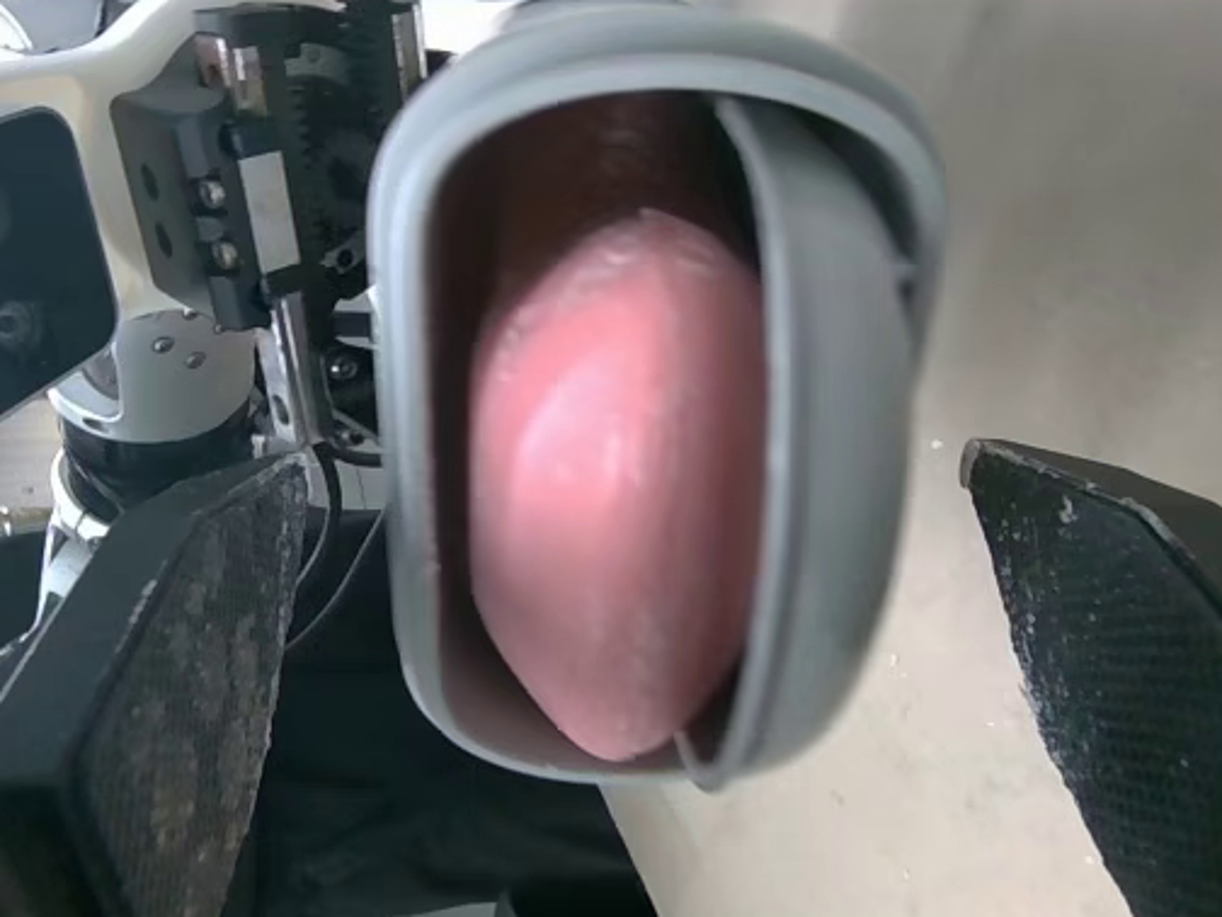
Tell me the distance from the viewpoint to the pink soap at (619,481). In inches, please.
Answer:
2.4 inches
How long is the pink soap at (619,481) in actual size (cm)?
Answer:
4.0 centimetres
